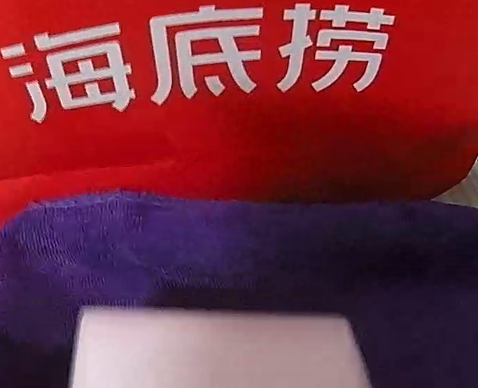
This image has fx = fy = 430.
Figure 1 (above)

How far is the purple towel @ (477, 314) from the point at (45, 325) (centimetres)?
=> About 16.1 centimetres
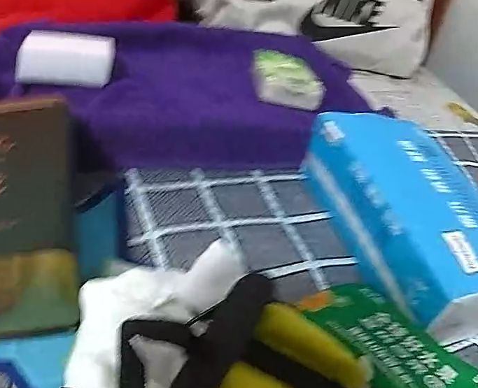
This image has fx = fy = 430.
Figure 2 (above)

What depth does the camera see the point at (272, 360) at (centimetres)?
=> About 15.8 centimetres
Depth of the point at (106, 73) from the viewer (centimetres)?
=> About 35.2 centimetres
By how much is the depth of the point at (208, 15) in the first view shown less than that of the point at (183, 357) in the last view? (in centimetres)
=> 5.4 centimetres
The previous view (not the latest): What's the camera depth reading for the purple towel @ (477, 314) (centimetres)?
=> About 15.0 centimetres
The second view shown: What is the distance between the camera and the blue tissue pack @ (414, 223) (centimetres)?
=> About 21.0 centimetres
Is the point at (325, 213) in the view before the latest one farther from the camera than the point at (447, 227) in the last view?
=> No
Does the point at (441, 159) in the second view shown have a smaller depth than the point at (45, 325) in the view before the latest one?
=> No
